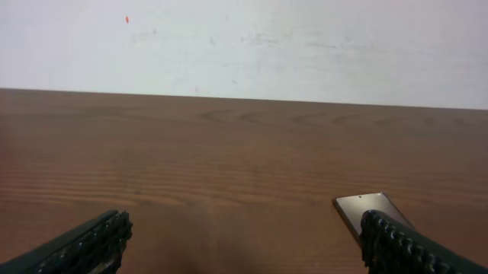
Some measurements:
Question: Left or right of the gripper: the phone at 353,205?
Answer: Right.

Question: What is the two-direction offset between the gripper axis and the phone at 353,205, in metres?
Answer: Right by 0.144 m / down by 0.155 m.

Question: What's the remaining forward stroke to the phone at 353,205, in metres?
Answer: Approximately 0.187 m.

